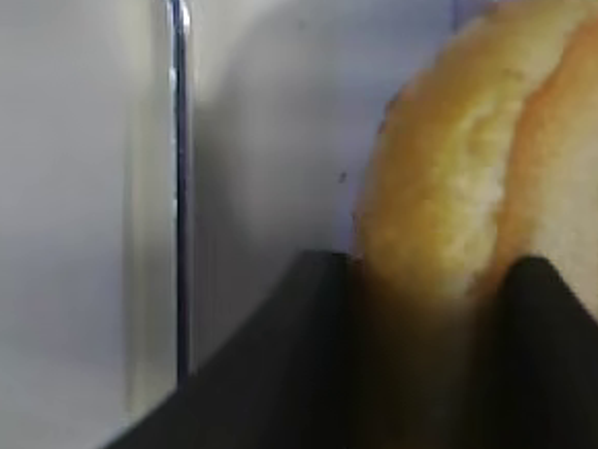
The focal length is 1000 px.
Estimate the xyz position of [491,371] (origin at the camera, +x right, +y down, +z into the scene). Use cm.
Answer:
(2.1, 1.6, 11.2)

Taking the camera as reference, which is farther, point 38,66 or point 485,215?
point 38,66

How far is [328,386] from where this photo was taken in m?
0.104

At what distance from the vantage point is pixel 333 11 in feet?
0.647

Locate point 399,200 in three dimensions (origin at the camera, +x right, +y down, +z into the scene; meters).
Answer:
(0.011, -0.003, 0.111)

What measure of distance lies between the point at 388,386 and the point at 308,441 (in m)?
0.021

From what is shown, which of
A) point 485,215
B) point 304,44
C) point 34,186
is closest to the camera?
point 485,215

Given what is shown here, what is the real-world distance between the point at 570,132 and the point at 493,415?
0.115 feet

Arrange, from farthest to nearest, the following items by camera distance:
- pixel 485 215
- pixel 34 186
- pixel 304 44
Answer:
pixel 34 186, pixel 304 44, pixel 485 215

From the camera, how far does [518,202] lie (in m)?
0.113

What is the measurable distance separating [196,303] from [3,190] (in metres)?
0.047

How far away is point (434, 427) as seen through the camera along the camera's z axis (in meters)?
0.111

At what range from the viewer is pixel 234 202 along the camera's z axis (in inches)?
8.41

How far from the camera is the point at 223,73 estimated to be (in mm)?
206

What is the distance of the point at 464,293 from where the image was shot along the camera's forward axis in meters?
0.109

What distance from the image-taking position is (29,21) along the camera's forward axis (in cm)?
21.3

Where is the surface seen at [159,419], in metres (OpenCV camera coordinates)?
(-0.011, 0.015, 0.085)

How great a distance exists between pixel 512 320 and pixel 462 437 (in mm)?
16

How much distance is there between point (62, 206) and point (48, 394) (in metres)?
0.042

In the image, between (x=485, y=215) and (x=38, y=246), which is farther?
(x=38, y=246)

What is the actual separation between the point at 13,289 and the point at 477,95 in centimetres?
14.6

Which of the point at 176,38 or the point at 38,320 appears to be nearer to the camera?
the point at 176,38

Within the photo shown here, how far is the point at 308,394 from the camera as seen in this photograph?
93 mm
